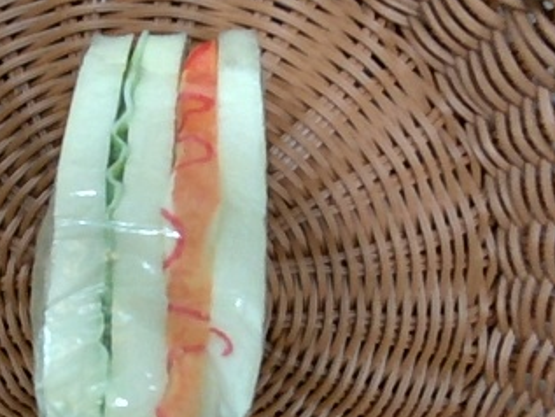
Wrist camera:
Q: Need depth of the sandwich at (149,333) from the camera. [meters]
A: 0.134m.
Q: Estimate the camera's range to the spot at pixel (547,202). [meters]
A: 0.200m.
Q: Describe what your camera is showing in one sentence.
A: A plastic-wrapped sandwich with green and orange-red layers between pale slices lies in a brown woven basket.
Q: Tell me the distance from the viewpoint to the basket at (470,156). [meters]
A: 0.218m.
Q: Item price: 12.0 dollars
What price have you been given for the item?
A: The item's price is 12.0 dollars.
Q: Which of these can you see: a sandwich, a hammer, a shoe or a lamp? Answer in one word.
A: Sandwich
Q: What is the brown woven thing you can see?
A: A wicker-style basket
